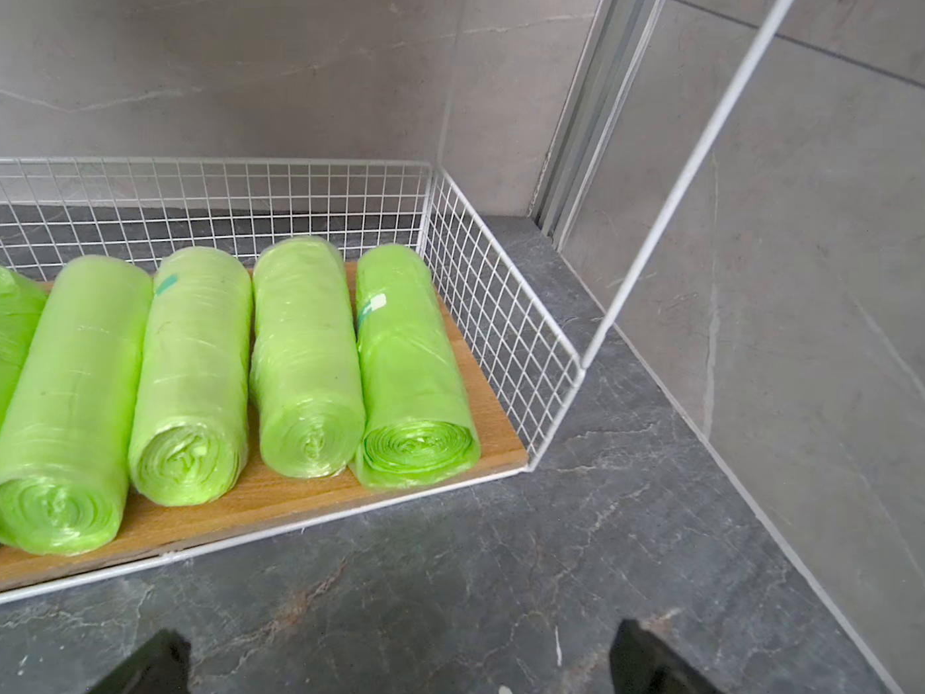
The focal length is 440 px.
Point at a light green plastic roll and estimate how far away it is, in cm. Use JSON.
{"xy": [53, 491], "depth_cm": 16.1}
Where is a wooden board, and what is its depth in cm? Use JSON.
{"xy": [269, 500], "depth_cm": 21.2}
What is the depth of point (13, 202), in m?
0.35
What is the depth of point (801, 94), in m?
0.29
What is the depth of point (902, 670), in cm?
24.7
